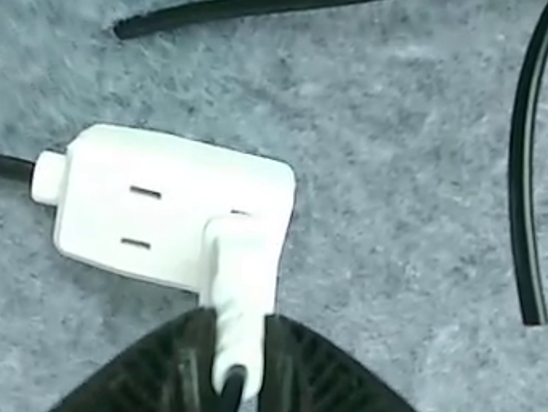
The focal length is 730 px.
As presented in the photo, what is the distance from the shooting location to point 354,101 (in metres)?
0.176

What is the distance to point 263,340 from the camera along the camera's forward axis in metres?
0.126

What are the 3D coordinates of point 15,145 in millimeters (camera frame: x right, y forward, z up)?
(-65, 186, 15)

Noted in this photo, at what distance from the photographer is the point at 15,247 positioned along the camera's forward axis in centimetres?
19.2

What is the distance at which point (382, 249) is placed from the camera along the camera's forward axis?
0.186m

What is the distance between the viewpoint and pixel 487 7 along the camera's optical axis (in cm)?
16.6

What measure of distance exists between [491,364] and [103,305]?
104mm

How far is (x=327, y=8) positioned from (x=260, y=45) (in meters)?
0.018

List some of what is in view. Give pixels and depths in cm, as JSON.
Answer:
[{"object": "angled plug", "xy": [241, 276], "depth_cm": 13.7}, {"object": "outlet socket", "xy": [162, 212], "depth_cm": 16.1}]

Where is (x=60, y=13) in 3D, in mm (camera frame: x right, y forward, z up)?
(-50, 174, 45)

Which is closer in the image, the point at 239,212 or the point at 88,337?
the point at 239,212

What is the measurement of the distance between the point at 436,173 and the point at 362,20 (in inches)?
1.64

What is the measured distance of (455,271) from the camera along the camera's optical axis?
0.614 feet

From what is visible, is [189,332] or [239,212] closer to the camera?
[189,332]

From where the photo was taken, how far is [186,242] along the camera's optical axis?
0.530 ft

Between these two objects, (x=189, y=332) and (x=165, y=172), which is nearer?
(x=189, y=332)

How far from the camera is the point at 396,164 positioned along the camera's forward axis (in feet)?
0.587

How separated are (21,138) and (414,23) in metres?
0.101
